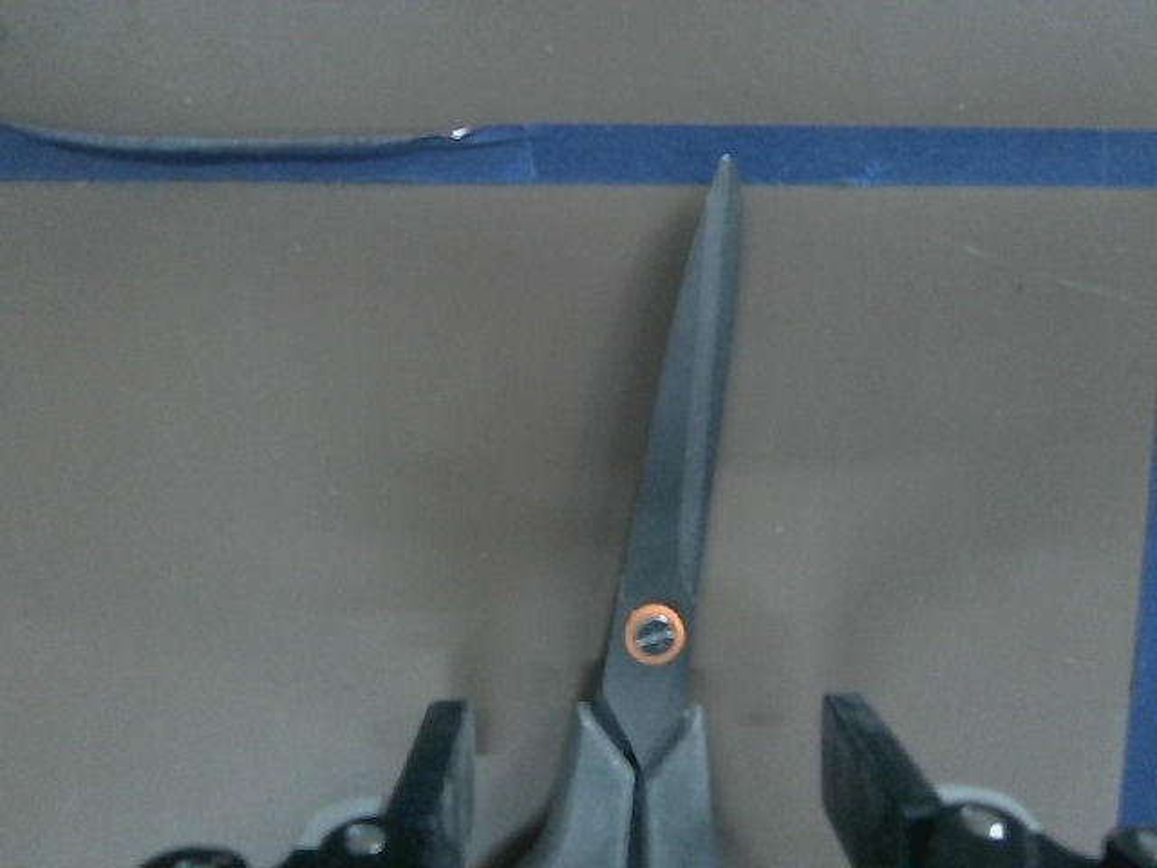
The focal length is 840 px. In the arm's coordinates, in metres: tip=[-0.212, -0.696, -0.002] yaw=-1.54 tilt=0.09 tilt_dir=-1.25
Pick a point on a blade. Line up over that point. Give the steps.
Blade: at (640, 704)
Where the gripper would land: (644, 736)
Error right in the picture ≈ -0.002 m
Error up in the picture ≈ 0.011 m
Picture right, in the arm's axes = (cos(yaw), sin(yaw)) = (cos(-1.54), sin(-1.54)) = (0.031, -1.000)
Picture up, in the arm's axes = (-sin(yaw), cos(yaw)) = (1.000, 0.031)
Move = error right × picture right + error up × picture up = -0.002 × (0.031, -1.000) + 0.011 × (1.000, 0.031) = (0.011, 0.002) m
Target = tip + move = (-0.212, -0.696) + (0.011, 0.002) = (-0.201, -0.694) m
Length of the move = √(0.011² + 0.002²) = 0.011 m
Lined up before moving (within 0.02 m)? 0.011 < 0.02, so yes
